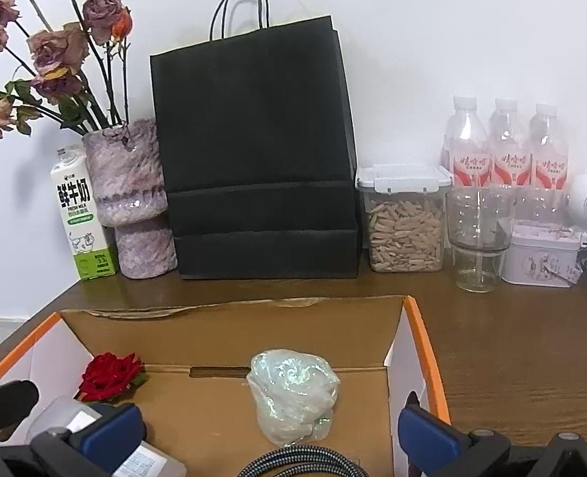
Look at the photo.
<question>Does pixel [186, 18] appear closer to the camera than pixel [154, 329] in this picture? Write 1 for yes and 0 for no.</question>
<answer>0</answer>
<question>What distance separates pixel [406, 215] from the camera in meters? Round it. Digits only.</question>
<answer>0.47</answer>
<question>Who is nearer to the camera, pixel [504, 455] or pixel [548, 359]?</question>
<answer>pixel [504, 455]</answer>
